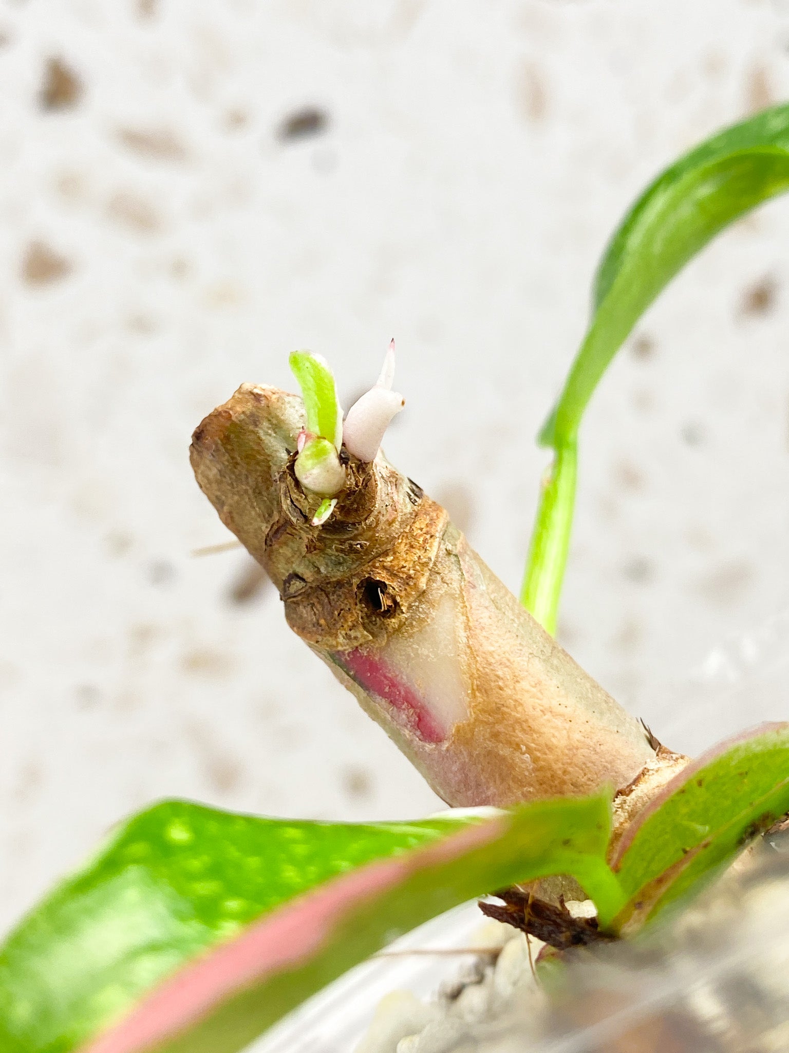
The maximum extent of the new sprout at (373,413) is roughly 1 cm.
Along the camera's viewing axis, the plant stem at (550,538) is 20 cm out.
